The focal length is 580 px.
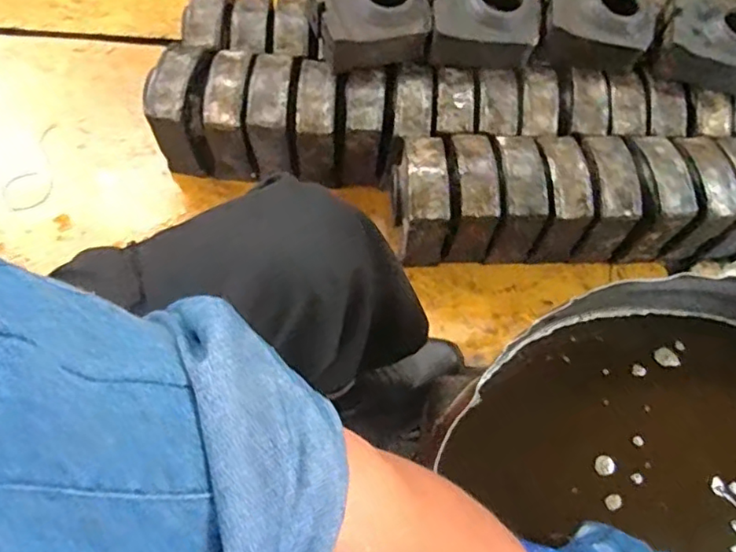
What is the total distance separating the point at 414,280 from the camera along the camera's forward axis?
1.04m

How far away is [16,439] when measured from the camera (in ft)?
0.52

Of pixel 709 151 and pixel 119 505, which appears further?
pixel 709 151

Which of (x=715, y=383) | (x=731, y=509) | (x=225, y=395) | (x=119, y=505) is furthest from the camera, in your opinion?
(x=715, y=383)

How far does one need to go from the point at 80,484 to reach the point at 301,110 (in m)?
0.89

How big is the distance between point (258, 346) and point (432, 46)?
897 millimetres

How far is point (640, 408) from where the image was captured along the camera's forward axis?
2.013 ft

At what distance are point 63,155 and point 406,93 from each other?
2.250 ft

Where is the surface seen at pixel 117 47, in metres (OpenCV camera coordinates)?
(-0.545, -0.497, 1.309)

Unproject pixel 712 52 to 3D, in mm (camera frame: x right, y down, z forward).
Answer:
(592, -383, 993)

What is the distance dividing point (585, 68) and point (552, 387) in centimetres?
62.1

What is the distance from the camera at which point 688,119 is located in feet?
3.35

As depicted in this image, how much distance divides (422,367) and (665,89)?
2.202 ft

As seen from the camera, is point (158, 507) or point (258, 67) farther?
point (258, 67)

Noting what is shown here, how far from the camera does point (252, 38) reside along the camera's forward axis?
1.07 m

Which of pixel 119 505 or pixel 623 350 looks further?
pixel 623 350

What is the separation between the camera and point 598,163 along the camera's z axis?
0.95 metres

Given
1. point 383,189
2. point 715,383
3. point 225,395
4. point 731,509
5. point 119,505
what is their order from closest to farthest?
point 119,505 → point 225,395 → point 731,509 → point 715,383 → point 383,189

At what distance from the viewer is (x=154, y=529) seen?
0.604 feet

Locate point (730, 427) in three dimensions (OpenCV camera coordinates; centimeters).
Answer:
(39.5, 16.5, 61.5)

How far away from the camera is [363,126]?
99.2cm

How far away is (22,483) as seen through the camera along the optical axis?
16.0 centimetres

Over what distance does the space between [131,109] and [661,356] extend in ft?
3.49
